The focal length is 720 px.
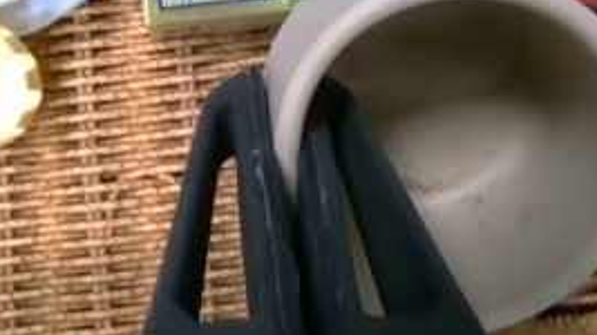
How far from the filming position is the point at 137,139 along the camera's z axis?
21.1 cm

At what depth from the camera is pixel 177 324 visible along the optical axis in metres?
0.077

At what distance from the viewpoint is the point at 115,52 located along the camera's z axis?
0.693 ft

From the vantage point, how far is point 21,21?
0.199m

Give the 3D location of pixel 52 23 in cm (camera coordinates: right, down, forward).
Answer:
(-7.4, -4.3, 20.7)

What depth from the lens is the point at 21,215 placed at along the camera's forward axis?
207 mm

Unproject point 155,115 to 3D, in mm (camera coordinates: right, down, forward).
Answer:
(-43, -16, 211)

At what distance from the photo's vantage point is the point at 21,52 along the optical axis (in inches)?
7.56

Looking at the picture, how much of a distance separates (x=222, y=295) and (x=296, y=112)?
123 mm

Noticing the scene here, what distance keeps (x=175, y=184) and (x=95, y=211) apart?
25mm

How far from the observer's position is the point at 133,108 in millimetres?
211

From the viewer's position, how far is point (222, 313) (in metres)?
0.213
